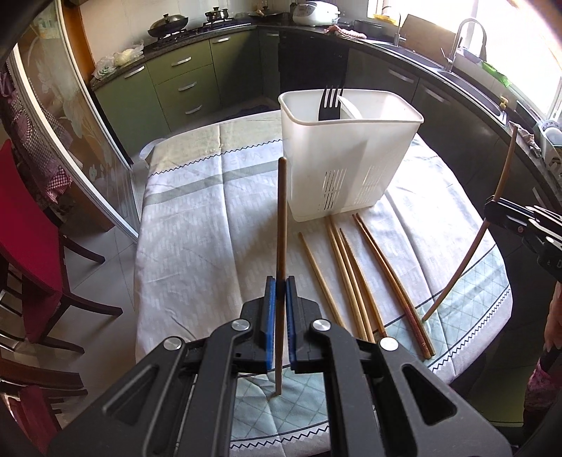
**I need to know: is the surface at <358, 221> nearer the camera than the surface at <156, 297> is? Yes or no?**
no

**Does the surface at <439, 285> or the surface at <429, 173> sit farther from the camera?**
surface at <429, 173>

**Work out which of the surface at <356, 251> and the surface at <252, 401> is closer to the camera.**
surface at <252, 401>

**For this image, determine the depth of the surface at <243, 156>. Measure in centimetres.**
35.9

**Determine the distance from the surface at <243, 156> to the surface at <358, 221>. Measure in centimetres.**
22.0

